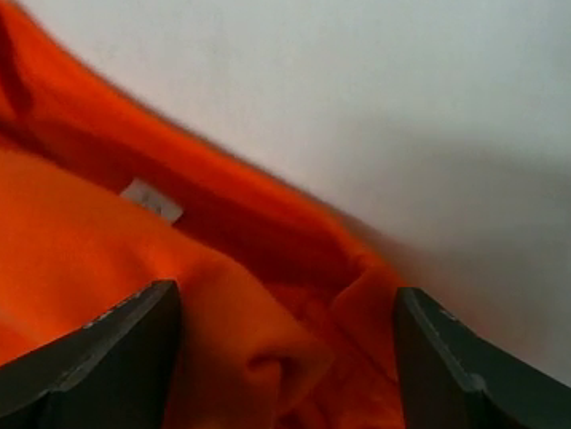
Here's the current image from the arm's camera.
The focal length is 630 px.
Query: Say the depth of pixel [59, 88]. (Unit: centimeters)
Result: Close to 21.1 cm.
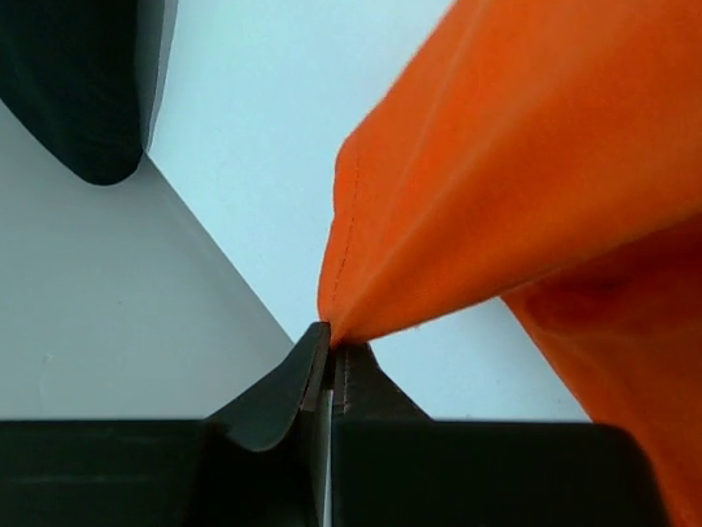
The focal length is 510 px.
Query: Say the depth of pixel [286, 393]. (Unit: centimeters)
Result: Close to 9.1 cm.
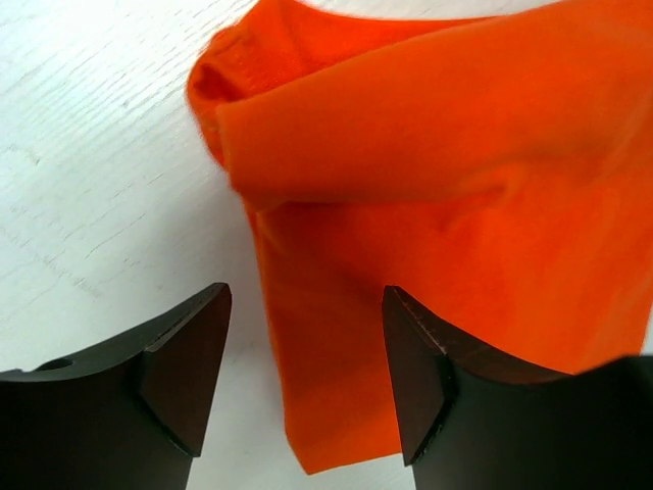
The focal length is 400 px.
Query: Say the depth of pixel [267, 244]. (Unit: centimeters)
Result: Close to 16.2 cm.
